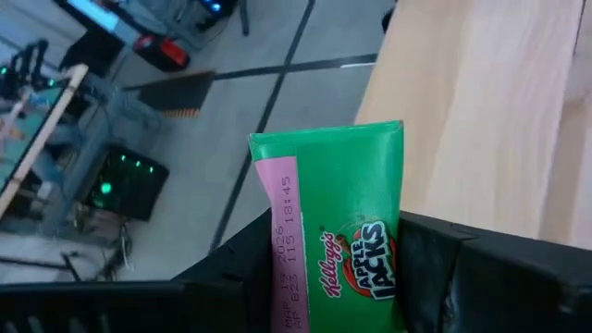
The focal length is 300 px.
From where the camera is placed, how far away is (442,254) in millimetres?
63

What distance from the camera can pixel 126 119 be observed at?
2816 mm

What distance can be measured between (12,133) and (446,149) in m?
2.188

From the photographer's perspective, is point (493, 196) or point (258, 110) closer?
point (493, 196)

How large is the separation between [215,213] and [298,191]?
1989 mm

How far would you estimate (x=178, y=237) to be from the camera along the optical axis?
6.852ft

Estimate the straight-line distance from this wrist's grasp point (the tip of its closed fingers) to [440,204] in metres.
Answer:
0.212

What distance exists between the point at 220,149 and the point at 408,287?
88.83 inches

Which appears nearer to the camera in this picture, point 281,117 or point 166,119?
point 281,117

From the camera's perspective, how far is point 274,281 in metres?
0.077

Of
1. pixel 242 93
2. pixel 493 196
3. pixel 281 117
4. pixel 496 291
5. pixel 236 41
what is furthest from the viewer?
pixel 236 41

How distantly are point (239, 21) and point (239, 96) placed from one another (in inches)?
42.62

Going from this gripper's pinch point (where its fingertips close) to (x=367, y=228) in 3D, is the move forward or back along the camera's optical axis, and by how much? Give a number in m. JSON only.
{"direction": "back", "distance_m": 0.032}

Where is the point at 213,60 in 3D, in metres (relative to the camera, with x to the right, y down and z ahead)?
(-0.846, -1.077, 2.960)

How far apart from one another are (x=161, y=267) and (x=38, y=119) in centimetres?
117.2

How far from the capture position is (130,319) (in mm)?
35

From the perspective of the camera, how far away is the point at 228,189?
6.537 ft

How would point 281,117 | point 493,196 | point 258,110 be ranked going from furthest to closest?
point 258,110 > point 281,117 > point 493,196

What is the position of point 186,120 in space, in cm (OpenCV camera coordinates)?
(-103.4, -44.7, 275.6)

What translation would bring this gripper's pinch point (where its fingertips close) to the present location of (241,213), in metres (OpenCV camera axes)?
(-0.355, 0.249, 1.714)

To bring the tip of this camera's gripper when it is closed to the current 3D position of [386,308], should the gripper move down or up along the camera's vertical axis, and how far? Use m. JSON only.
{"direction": "down", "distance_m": 0.017}

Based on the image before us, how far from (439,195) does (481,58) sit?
158 mm

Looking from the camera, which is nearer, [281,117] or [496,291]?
[496,291]

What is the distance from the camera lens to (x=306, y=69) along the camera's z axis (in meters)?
2.052

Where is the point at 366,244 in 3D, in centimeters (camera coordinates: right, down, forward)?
(1.8, 1.9, 7.7)

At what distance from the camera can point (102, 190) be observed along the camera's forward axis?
2130 millimetres

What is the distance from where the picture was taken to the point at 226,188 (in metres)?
2.010
